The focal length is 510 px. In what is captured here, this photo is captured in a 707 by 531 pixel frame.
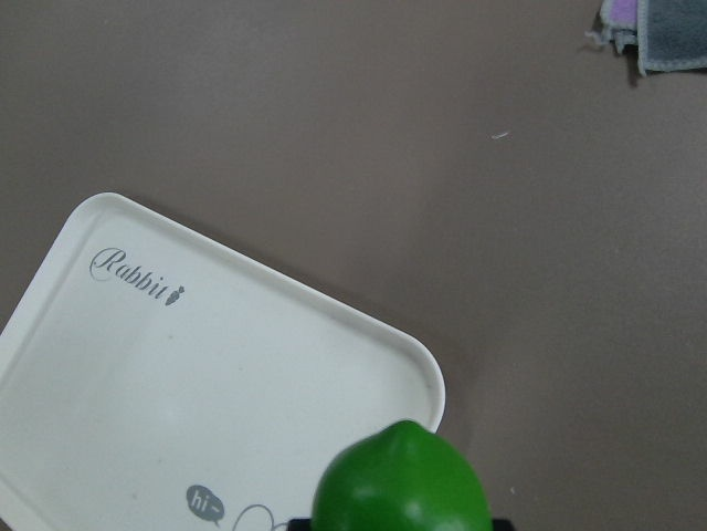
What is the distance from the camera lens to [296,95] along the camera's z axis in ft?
1.197

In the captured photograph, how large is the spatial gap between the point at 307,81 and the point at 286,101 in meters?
0.021

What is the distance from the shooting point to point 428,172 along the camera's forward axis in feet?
1.040

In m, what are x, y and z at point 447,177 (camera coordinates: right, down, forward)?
(0.057, -0.053, 0.312)

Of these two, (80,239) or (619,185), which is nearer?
(619,185)

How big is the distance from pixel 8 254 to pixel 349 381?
30.8 cm

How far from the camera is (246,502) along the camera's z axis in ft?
0.959

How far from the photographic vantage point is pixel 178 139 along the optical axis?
1.272 ft

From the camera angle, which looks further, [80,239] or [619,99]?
[80,239]

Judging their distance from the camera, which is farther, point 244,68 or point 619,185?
point 244,68

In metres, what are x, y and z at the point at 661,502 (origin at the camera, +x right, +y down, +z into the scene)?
(0.142, 0.110, 0.235)

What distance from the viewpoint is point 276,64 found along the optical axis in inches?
14.91

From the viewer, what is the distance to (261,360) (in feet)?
1.031

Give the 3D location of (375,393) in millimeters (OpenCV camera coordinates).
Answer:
(11, 73, 287)

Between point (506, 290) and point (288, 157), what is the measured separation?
6.73 inches

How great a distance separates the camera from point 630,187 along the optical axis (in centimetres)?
27.8

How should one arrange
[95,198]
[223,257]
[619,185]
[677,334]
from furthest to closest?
1. [95,198]
2. [223,257]
3. [619,185]
4. [677,334]

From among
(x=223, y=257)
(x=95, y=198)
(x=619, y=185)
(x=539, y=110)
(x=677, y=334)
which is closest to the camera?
(x=677, y=334)

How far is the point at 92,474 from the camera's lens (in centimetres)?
32.8

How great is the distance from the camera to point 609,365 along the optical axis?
257mm

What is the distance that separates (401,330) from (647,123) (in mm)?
180

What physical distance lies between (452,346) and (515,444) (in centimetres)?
5.8

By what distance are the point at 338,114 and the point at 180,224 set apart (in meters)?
0.136
